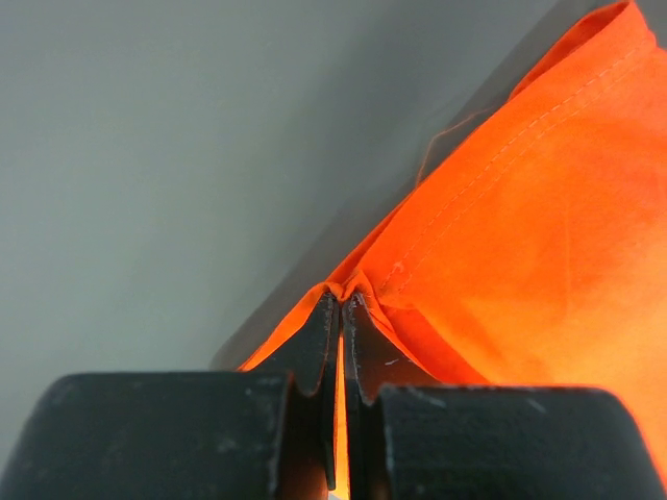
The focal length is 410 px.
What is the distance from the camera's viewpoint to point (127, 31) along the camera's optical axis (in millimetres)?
138

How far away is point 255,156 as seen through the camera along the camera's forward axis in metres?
0.151

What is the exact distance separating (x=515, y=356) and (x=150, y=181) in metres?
0.162

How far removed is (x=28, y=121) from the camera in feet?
0.490

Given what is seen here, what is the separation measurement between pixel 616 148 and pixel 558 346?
0.262ft

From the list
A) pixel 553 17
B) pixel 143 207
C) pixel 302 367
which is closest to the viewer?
pixel 302 367

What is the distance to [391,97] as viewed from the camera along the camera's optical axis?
5.64 inches

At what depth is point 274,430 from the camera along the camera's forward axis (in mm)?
33

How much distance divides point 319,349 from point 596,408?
6.6 centimetres

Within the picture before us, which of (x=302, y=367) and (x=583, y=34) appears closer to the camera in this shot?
(x=302, y=367)

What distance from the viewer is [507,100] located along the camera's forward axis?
141 mm

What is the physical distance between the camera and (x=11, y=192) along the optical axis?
0.158m

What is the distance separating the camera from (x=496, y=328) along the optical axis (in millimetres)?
163

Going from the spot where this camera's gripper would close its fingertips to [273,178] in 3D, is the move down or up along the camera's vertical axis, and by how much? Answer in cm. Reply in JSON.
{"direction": "up", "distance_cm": 4.6}

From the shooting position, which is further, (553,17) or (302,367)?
(553,17)

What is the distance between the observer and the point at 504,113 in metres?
0.139

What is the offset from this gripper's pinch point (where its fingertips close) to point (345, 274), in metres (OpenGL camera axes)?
(0.002, 0.010, -0.012)

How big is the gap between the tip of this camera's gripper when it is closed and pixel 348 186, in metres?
0.044

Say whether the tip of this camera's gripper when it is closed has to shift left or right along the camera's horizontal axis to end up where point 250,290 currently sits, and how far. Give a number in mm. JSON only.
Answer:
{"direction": "left", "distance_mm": 38}

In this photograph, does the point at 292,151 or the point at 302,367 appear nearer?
the point at 302,367

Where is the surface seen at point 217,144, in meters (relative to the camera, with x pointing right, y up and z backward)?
(-0.045, 0.039, -0.150)

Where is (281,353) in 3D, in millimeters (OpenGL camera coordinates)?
(-13, -23, -90)

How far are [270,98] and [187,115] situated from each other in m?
0.031

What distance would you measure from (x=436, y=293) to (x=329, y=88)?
3.37 inches

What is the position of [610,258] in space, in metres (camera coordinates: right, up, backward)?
(0.105, -0.003, -0.157)

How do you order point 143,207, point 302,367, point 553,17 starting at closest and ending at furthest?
1. point 302,367
2. point 553,17
3. point 143,207
